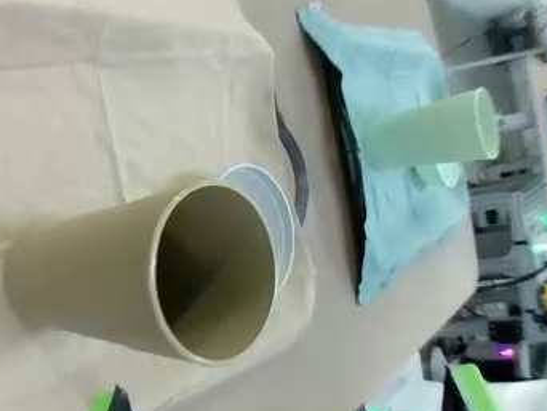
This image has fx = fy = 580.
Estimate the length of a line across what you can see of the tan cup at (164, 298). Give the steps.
True span: about 7.6 cm
Opposite edges: (133, 202), (185, 360)
Apparent span = sqrt((185 - 133)^2 + (360 - 202)^2) = 166 px
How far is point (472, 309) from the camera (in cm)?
270.0
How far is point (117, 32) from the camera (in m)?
0.430
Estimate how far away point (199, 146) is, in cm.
49.8
